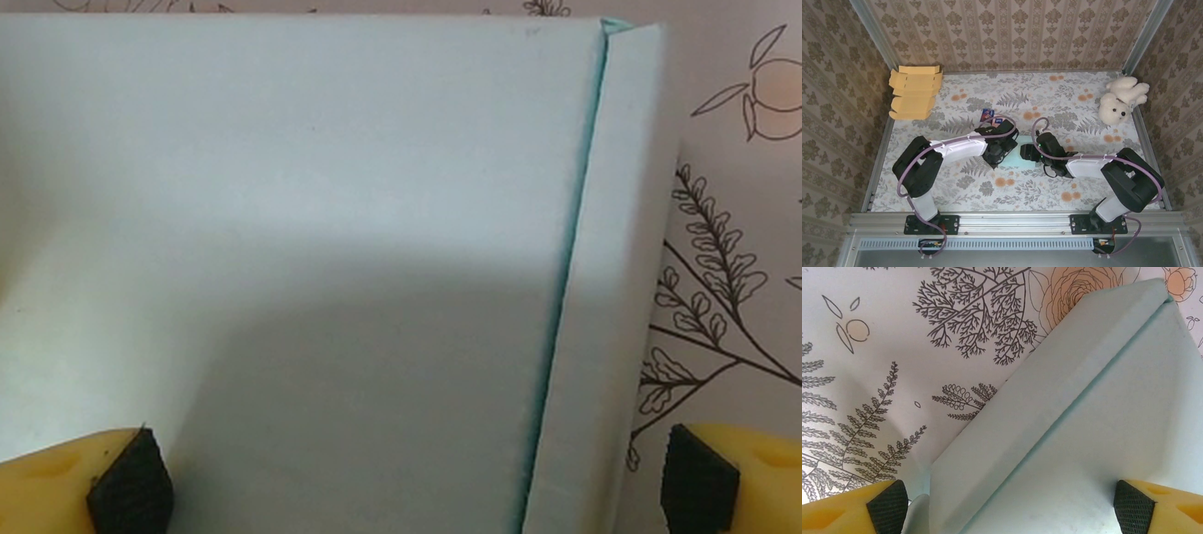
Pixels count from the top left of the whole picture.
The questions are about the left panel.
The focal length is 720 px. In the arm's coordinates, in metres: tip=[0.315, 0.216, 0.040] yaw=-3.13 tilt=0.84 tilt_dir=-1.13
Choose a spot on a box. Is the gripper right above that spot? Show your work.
Box: pixel (274, 245)
Where the gripper would land: (417, 461)
Offset right in the picture ≈ -0.014 m
Offset up in the picture ≈ 0.027 m
Picture right, in the arm's axes = (cos(yaw), sin(yaw)) = (cos(-3.13), sin(-3.13)) = (-1.000, -0.012)
Picture up, in the arm's axes = (-sin(yaw), cos(yaw)) = (0.012, -1.000)
Move = offset right · picture right + offset up · picture up = -0.014 · (-1.000, -0.012) + 0.027 · (0.012, -1.000) = (0.014, -0.027) m
New position = tip + move = (0.315, 0.216) + (0.014, -0.027) = (0.329, 0.189) m
Distance to move = √(0.014² + (-0.027)²) = 0.030 m
Lined up (within 0.02 m)? 0.030 ≥ 0.02, so no
